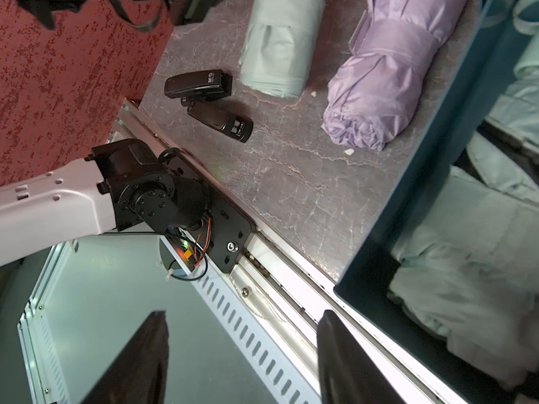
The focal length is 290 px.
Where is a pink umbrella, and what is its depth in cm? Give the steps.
Position in the image: (417, 1)
Endpoints: (358, 25), (432, 59)
Span in pixels = sqrt((432 - 358)^2 + (59 - 25)^2) = 81 px
Actual span: about 6.7 cm
Depth = focal length * actual span / span in pixels = 290 * 6.7 / 81 = 24.0 cm
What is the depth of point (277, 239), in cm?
33.4
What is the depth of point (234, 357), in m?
0.34
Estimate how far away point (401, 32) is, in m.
0.24
